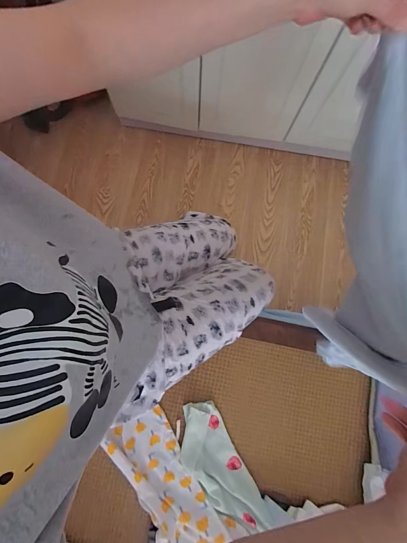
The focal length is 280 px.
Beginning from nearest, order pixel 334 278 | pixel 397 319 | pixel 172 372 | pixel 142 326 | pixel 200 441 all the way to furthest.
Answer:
pixel 397 319
pixel 142 326
pixel 172 372
pixel 200 441
pixel 334 278

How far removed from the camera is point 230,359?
66.7cm

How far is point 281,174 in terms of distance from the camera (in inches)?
47.95

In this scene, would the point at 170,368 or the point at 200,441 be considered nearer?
the point at 170,368

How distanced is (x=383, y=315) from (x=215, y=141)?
1.05 metres

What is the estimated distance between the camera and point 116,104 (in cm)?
107.4

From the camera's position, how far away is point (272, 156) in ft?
4.00

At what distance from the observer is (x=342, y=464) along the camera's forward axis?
0.63 meters

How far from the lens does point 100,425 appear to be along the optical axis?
0.32 meters

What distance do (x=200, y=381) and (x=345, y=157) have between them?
1125 mm

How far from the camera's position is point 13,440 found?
0.20m

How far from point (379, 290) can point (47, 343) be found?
0.42m

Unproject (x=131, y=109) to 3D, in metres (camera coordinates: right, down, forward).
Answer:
(-0.289, -0.652, 1.091)

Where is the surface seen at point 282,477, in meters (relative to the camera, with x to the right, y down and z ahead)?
(0.167, 0.437, 0.613)

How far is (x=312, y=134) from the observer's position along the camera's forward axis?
3.444 ft

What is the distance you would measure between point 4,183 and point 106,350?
0.21m

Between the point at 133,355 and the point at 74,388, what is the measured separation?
17.8 centimetres

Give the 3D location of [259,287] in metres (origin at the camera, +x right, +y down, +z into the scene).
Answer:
(0.117, 0.033, 0.598)

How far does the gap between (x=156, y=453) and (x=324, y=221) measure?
102.6 cm

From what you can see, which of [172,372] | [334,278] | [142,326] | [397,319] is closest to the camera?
[397,319]

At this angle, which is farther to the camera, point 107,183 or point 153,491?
point 107,183

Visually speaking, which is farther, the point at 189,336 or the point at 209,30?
the point at 189,336

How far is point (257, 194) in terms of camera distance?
1.21m
